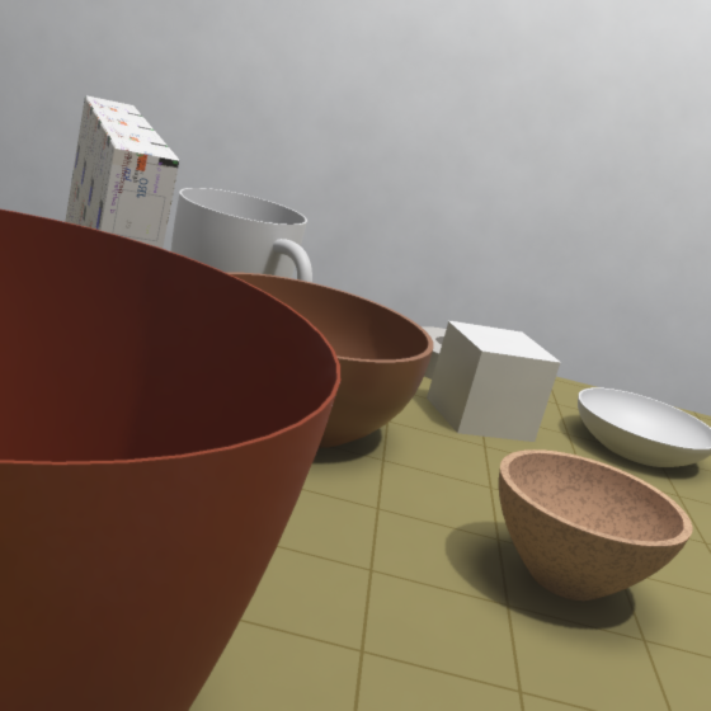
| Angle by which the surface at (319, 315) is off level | 82 deg |
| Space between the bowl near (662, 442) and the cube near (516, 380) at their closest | 33 millimeters |
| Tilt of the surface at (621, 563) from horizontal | 70 deg |
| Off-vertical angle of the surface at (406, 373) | 2 deg |
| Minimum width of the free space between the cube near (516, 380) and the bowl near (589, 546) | 113 millimeters |
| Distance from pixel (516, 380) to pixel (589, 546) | 199 millimeters |
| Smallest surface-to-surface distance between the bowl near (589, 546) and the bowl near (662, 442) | 130 millimeters |
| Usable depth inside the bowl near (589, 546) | 39 millimeters |
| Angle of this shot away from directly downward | 73 deg |
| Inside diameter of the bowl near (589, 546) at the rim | 77 millimeters |
